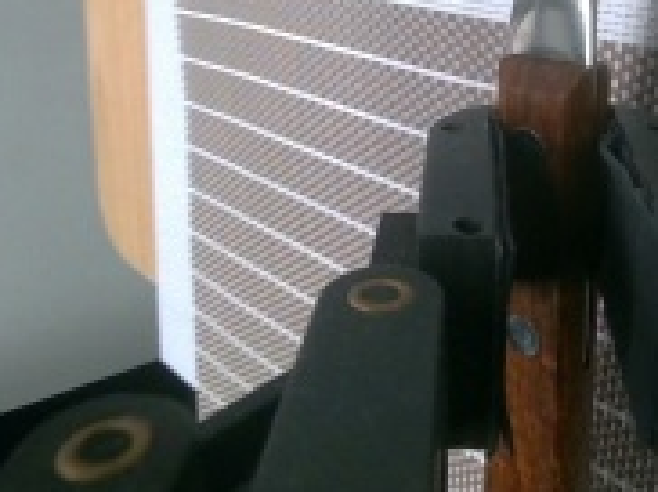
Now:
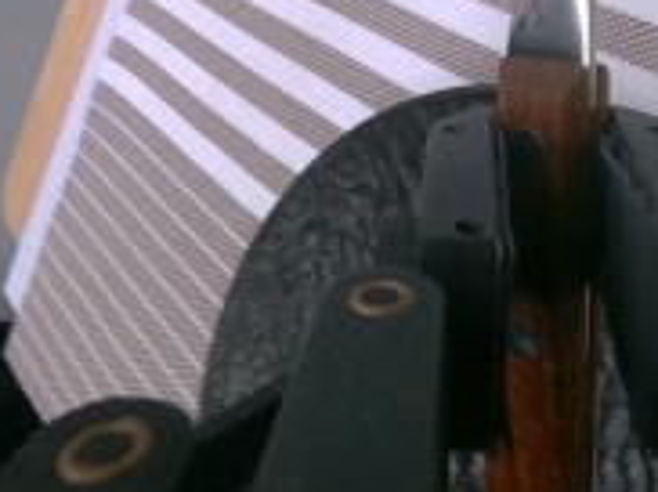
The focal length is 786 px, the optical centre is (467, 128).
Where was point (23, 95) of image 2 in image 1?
[91, 124]
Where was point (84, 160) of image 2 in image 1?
[208, 115]
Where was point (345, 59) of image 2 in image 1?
out of view
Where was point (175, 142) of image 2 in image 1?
out of view
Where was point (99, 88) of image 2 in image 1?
out of view
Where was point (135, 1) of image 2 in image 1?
out of view
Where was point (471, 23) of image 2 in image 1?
out of view
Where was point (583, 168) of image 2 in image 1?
on the gripper
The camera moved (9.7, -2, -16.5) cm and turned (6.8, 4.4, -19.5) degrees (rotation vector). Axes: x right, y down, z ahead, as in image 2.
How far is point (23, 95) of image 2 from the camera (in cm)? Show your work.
In image 1: (91, 124)
Lens distortion: small
Corrected for the turn = (91, 124) rotated by (-6.8, -4.4, 19.5) degrees = (24, 77)
Shift in y = 77 - 95 = -18 px
Pixels from centre = 77 - 128 = -51 px
Depth = (focal length × move down - pixels from centre × move ahead) / shift = (786 × (-2) - (-51) × (-16.5)) / (-18) = (-1572 - 841.5) / (-18) = -2413.5 / (-18) = 134.1 cm
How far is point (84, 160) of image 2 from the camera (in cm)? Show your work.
In image 1: (208, 115)
Lens distortion: small
Corrected for the turn = (208, 115) rotated by (-6.8, -4.4, 19.5) degrees = (145, 109)
Shift in x = 145 - 84 = 61 px
Pixels from centre = 145 - 467 = -322 px
Depth = (focal length × move right - pixels from centre × move ahead) / shift = (786 × 9.7 - (-322) × (-16.5)) / 61 = (7624.2 - 5313) / 61 = 2311.2 / 61 = 37.9 cm
